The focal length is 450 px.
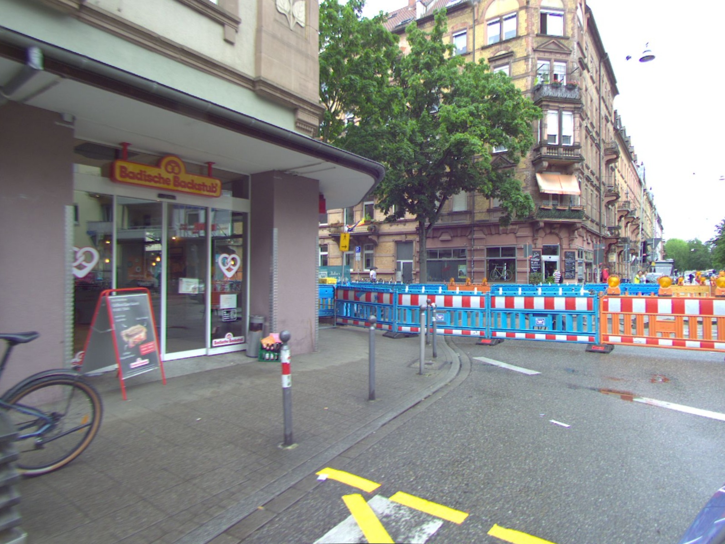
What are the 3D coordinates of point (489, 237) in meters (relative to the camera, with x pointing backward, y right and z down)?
(-28.38, 8.05, -2.09)

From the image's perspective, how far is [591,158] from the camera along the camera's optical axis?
32007 mm

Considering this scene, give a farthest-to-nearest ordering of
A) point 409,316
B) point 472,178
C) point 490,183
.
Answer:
point 472,178
point 490,183
point 409,316

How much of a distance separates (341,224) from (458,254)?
31.0 ft

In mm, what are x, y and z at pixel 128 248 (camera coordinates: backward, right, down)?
(-14794, -7622, -742)

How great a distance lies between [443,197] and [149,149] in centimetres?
2045

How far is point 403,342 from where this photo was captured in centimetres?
961

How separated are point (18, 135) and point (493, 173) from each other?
2017 centimetres

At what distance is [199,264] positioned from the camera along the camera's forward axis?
12483 mm

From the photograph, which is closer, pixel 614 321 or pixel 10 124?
pixel 10 124

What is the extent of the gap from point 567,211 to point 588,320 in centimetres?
1506

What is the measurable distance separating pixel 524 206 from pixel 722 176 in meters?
20.5

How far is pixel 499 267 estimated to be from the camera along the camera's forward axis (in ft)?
97.7

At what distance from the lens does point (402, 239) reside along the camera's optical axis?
32412mm

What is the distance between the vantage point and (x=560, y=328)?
35.2ft

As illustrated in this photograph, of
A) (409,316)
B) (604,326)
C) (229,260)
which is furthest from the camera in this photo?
(409,316)

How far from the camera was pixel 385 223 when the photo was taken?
33177 millimetres

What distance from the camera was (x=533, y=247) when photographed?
88.1 ft

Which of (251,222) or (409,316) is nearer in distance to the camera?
(251,222)

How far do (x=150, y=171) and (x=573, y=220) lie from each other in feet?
84.0

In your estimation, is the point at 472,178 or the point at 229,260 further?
the point at 472,178

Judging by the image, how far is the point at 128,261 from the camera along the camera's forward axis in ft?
48.5

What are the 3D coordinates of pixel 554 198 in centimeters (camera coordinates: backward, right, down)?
(-2784, 1204, -442)
